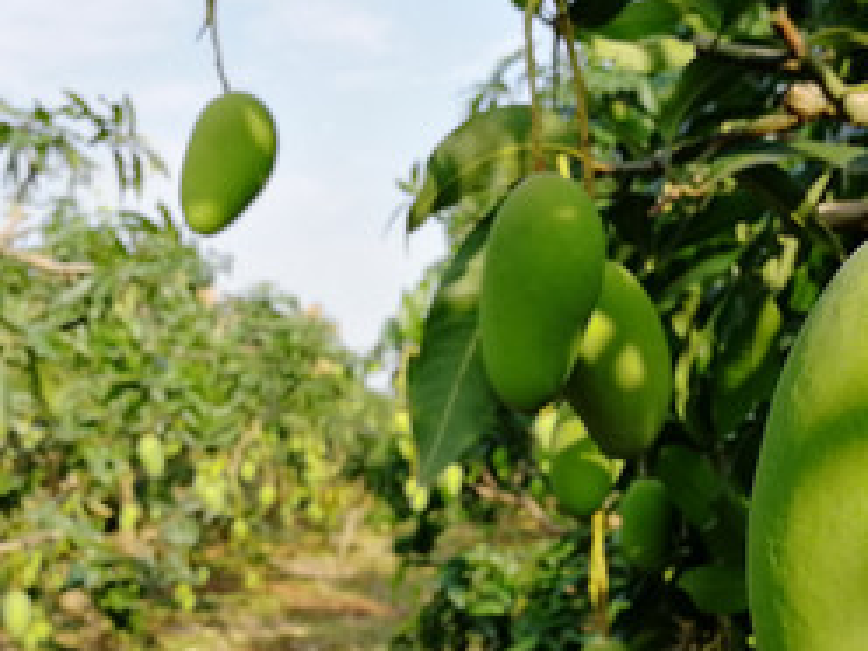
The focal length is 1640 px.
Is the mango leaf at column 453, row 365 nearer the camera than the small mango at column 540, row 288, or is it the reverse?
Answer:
the small mango
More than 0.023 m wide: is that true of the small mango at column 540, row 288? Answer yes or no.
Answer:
yes
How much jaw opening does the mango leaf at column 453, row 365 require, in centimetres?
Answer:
4.0 cm
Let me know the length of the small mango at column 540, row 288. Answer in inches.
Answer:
3.9 in
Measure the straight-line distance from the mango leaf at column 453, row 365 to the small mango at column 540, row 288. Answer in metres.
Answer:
0.175 m
